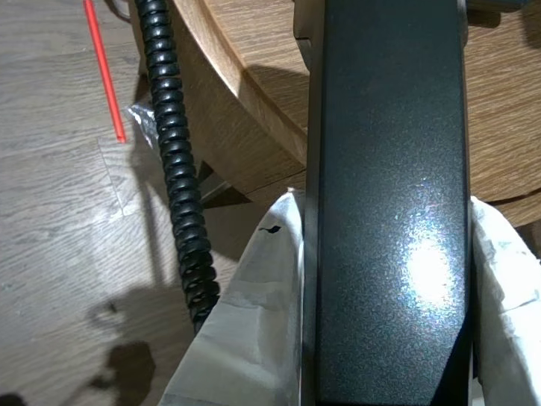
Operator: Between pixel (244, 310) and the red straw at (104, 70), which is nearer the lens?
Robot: pixel (244, 310)
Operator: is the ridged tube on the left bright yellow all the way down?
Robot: no, the ridged tube is black.
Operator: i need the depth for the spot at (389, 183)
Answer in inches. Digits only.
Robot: 3.9
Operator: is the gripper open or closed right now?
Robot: it's hard to tell from this view, since the long black block covers the space where the jaws would meet.
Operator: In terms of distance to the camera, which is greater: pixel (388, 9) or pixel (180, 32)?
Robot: pixel (180, 32)
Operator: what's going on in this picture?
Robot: a long black block with white, papery-looking pieces on either side is seen up close over a rounded wooden surface, with a black ridged tube and a thin red stick to the left above a wood-look floor.
